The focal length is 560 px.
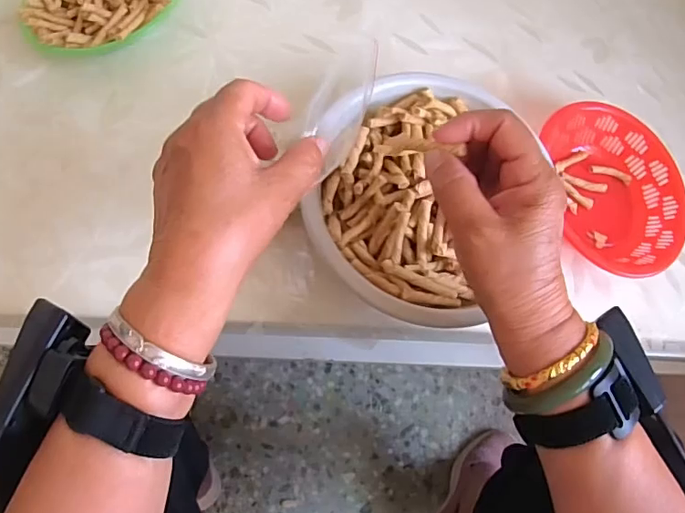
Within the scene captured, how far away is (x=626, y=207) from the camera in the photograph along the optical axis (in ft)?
1.646

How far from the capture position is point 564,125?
482 mm

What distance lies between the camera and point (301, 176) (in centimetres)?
28.9

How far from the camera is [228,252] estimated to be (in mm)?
258

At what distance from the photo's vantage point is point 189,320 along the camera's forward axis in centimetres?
25.1

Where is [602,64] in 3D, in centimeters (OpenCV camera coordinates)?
(29.2, -22.5, 56.0)

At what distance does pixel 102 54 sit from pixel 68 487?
0.411 m

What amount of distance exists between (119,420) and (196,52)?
1.209 feet

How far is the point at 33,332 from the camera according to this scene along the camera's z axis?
0.259 metres

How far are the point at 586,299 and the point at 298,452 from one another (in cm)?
51.9

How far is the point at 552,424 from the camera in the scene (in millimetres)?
286

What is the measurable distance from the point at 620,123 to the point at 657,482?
34.9cm

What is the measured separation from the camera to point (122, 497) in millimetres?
241

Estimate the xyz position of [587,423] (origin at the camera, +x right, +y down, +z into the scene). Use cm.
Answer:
(13.4, 8.6, 27.4)

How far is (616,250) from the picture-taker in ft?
1.592

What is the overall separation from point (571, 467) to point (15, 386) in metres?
0.306

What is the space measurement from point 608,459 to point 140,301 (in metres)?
0.260

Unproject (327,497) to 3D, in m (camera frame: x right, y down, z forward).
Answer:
(-0.020, 0.367, 0.803)
